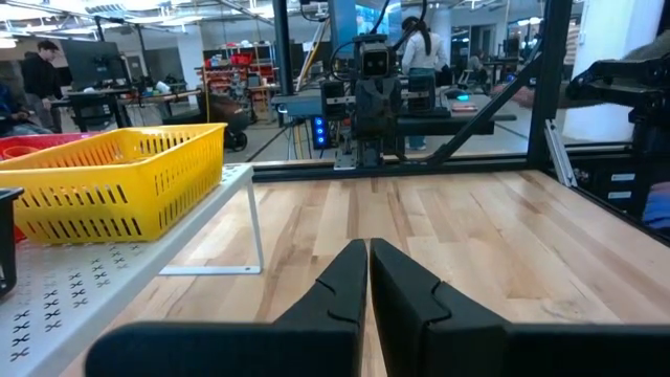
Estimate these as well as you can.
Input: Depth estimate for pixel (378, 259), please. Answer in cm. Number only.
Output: 9
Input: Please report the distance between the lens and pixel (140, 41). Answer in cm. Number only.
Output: 418
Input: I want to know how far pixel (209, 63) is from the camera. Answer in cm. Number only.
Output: 429
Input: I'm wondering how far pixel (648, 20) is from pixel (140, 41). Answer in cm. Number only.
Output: 542
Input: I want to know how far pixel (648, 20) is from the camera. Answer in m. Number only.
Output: 3.09
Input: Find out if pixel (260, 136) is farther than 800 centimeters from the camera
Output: no
